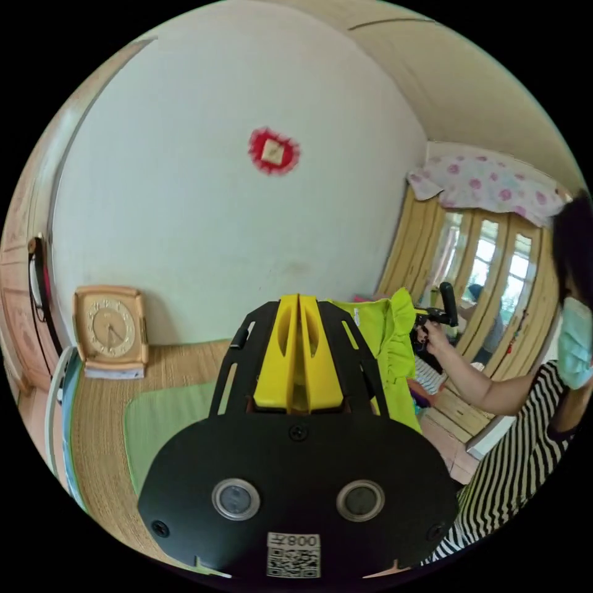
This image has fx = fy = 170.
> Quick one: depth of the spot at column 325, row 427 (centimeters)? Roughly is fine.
About 5 cm
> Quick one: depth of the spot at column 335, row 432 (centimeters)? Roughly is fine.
About 5 cm
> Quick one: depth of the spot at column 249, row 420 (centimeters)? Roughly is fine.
About 5 cm
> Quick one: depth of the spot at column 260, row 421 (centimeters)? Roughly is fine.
About 5 cm
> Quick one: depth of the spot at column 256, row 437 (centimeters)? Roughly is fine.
About 5 cm
